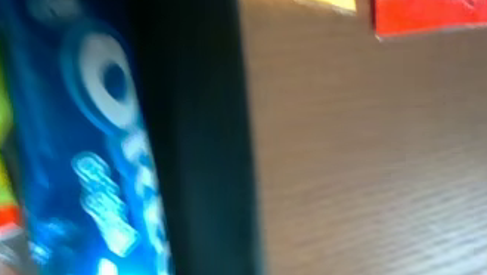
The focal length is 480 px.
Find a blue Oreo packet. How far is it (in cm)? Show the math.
Position in the image: (90, 195)
Opposite edges: (25, 208), (155, 182)
Apparent size = sqrt((155 - 25)^2 + (208 - 182)^2) = 133 px
Physical size ≈ 4.1 cm
Distance from the camera = focal length * physical size / apparent size = 480 * 4.1 / 133 = 14.8 cm
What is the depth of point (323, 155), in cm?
24.2
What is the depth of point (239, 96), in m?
0.12
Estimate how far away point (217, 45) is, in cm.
13.0
